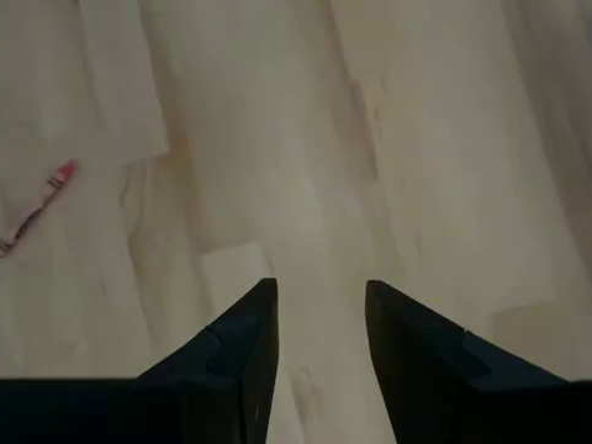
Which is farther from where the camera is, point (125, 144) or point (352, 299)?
point (125, 144)

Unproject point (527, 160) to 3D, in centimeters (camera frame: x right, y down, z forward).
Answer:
(15.5, -4.1, 27.2)

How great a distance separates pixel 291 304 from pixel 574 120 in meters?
0.227

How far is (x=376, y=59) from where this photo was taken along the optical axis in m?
0.285

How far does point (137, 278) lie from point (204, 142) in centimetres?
10.9

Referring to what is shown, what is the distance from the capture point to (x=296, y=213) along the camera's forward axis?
0.923ft

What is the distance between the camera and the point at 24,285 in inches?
11.53

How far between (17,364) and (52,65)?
0.226m

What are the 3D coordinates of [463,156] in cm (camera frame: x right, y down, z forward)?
(11.4, -4.5, 27.6)

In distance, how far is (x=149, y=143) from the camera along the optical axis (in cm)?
29.3

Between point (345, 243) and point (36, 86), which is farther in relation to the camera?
point (36, 86)

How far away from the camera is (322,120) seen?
0.935 feet

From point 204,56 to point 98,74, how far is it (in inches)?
3.26

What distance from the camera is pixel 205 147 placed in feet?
0.951

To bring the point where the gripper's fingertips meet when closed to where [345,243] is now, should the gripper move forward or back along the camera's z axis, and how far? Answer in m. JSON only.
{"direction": "forward", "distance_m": 0.168}

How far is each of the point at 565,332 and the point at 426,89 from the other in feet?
0.607

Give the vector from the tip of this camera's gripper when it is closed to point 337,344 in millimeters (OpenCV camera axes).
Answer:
(20, 64, 163)

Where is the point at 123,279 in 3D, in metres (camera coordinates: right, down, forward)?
(-0.124, 0.041, 0.287)

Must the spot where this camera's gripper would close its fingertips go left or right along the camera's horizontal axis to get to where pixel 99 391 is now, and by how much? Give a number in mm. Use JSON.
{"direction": "left", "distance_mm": 26}

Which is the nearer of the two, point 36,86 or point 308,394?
point 308,394

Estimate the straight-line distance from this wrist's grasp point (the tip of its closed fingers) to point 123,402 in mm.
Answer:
78

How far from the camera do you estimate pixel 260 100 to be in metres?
0.289

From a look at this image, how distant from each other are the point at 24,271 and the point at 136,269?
0.088 meters

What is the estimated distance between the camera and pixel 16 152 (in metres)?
0.301

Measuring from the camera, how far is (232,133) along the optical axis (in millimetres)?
289
